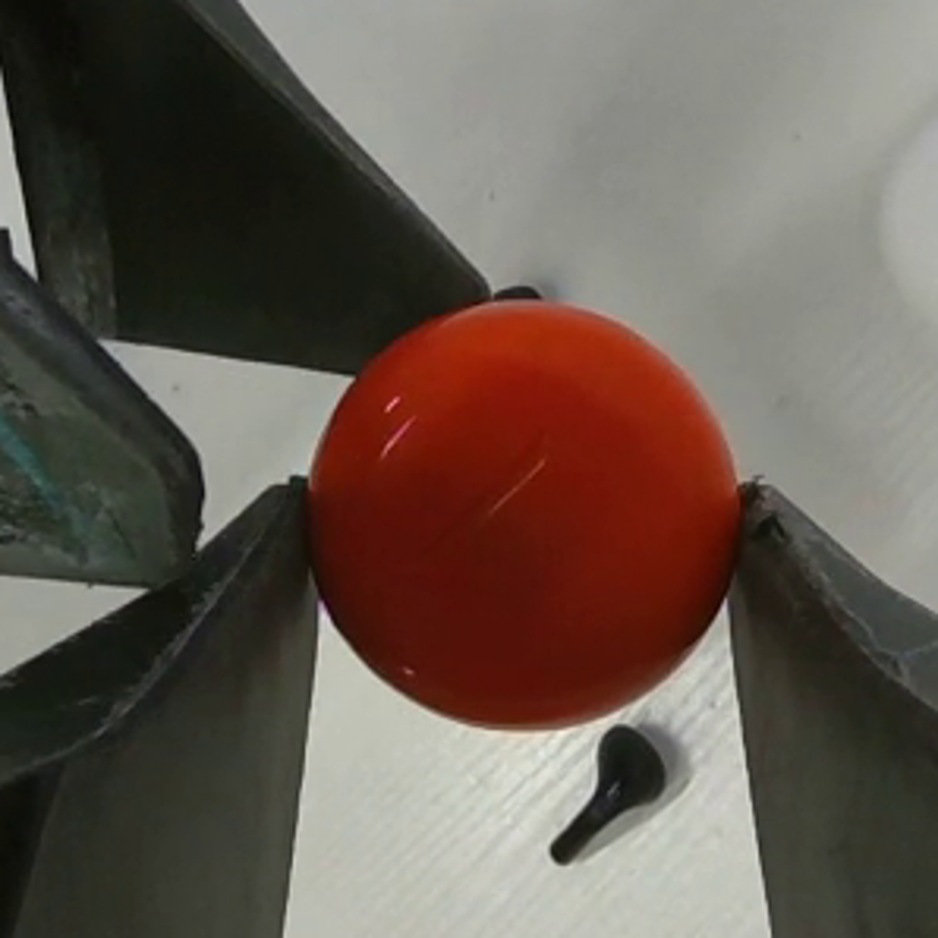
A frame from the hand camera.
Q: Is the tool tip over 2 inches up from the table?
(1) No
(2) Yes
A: (2) Yes
